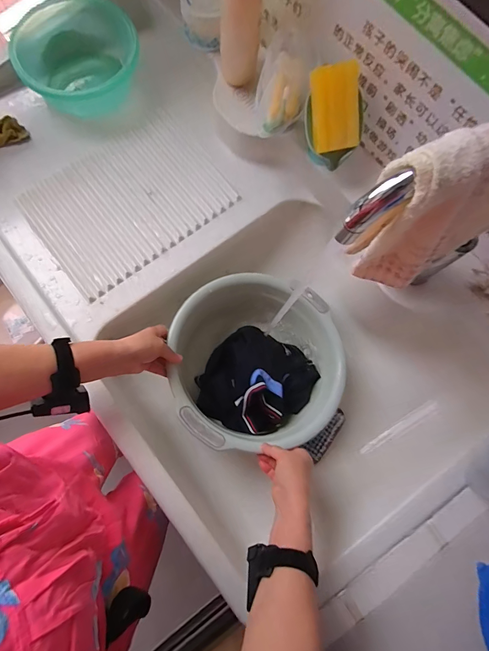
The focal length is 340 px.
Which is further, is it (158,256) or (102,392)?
(158,256)

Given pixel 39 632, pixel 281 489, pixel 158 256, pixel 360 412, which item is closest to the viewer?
pixel 39 632

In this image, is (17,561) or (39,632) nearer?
(39,632)

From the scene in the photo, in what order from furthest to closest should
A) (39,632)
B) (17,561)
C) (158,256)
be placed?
(158,256) > (17,561) > (39,632)

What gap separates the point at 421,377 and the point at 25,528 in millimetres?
667

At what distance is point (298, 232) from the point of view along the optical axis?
738mm

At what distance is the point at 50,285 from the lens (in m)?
0.562

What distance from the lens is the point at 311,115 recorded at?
55.7 cm

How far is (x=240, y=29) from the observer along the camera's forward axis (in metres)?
0.583

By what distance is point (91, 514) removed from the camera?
0.316 metres

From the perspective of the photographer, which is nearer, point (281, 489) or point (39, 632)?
point (39, 632)

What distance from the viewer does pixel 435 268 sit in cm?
53.8

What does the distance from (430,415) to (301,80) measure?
587mm

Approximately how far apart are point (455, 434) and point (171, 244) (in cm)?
57.3

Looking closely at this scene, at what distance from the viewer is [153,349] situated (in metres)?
0.494

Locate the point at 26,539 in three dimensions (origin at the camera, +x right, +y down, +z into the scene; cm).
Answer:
(-15.4, 15.1, 21.0)

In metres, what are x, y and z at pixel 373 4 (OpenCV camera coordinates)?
(0.154, -0.398, 0.491)

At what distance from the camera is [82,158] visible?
63.7 centimetres

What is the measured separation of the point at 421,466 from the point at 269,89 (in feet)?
2.048

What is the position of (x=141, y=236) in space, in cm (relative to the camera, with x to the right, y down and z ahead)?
(-19.0, -15.5, 61.2)

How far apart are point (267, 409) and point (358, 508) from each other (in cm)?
20.9

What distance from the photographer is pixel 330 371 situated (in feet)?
2.144

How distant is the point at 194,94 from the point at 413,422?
710 mm
